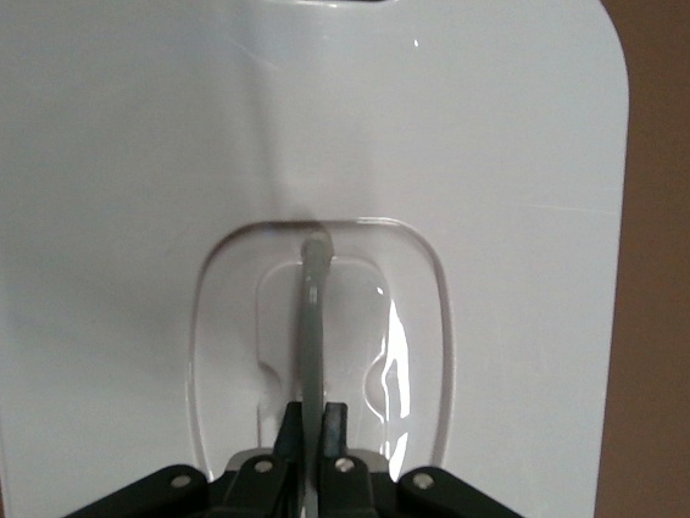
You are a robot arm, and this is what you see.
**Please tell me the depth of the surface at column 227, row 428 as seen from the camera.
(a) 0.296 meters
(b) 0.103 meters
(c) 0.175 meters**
c

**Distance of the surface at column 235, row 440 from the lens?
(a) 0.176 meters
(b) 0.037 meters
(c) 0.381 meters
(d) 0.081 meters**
a

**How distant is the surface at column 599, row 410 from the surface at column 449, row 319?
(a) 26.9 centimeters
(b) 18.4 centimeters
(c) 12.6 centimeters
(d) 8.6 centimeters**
d

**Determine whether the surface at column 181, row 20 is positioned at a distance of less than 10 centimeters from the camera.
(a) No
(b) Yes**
a

